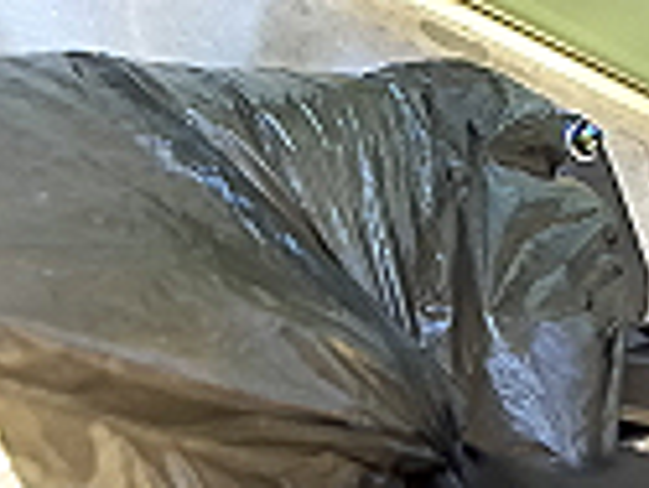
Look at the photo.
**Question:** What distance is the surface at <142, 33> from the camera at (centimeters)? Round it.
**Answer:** 77 cm

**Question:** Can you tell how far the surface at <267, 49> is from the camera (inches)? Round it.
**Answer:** 33 in

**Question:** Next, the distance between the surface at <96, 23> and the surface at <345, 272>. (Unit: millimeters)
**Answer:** 803 mm

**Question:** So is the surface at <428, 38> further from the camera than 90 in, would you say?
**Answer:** no

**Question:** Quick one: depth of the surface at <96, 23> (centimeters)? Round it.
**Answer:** 75 cm

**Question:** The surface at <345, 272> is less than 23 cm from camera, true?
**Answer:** yes

